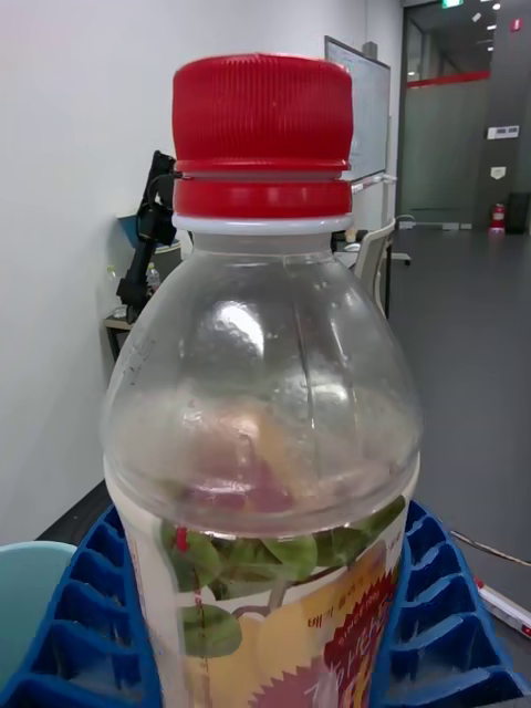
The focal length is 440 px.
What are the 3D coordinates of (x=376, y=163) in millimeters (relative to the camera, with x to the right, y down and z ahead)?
(1053, -1772, 3934)

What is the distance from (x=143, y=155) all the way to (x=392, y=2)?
4530mm

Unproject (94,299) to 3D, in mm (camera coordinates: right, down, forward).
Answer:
(-643, -226, 1675)

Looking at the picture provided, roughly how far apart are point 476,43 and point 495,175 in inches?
59.04

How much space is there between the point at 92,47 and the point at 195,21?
27.25 inches

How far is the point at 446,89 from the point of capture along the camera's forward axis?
17.463 ft

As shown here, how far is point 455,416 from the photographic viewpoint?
2.12 meters

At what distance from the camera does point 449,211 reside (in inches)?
231.33

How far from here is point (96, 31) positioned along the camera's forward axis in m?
1.49

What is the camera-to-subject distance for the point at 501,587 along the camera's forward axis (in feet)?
4.30

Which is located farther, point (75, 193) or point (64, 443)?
point (64, 443)

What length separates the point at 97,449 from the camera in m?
1.84

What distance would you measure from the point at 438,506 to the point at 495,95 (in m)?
5.26

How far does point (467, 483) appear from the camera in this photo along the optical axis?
171.7cm

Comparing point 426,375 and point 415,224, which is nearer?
point 426,375

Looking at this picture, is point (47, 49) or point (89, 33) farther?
point (89, 33)

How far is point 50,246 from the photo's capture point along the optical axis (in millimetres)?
1463
